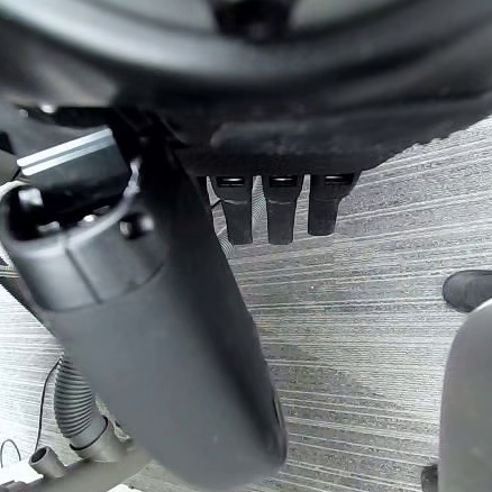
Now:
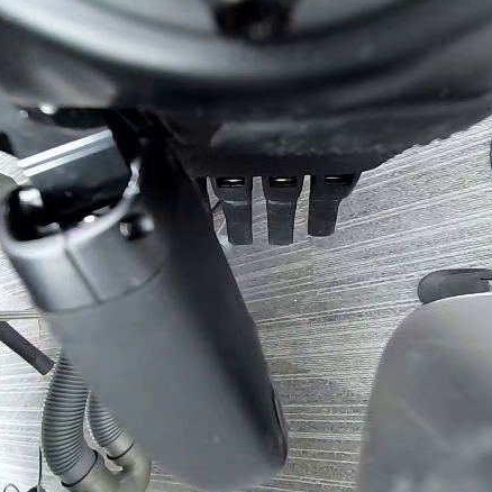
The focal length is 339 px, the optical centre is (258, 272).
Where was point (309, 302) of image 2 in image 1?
[326, 290]
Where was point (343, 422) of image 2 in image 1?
[348, 413]
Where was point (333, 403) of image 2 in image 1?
[340, 394]
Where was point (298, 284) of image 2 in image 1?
[316, 271]
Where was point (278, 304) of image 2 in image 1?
[293, 290]
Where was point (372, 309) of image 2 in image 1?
[391, 303]
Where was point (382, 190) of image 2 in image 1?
[417, 181]
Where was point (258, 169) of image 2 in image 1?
on the gripper
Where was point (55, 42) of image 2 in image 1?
on the gripper
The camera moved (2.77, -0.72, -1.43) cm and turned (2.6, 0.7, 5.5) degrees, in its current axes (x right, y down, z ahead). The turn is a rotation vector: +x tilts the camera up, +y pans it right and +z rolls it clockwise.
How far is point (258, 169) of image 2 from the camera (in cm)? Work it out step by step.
In image 1: it moves with the camera, so can't triangulate
Depth ≈ 9.7 cm
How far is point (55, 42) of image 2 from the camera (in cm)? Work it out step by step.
In image 1: it moves with the camera, so can't triangulate
Depth ≈ 4.0 cm
